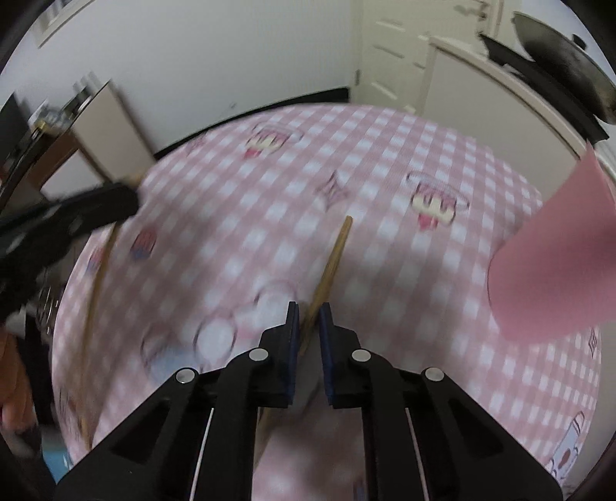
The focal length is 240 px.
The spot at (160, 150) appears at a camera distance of 1211 millimeters.
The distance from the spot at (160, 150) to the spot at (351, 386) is 1635 millimeters.
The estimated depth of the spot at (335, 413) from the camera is 102 millimeters.
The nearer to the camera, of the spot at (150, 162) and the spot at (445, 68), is the spot at (445, 68).
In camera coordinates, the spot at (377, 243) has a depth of 145 millimeters.
